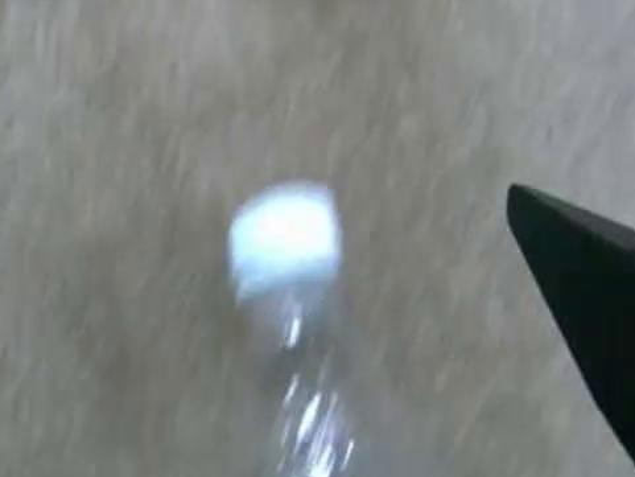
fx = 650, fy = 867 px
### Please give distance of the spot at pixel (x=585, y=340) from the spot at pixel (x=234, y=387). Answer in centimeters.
10.9 centimeters

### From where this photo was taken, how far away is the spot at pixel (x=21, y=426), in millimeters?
177 millimeters

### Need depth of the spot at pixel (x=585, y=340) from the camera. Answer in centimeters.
11.6 centimeters

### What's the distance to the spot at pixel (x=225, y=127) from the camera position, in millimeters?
217 millimeters

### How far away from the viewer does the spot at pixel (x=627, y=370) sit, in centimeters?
10.6 centimeters

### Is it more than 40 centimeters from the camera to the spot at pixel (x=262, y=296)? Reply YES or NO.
NO

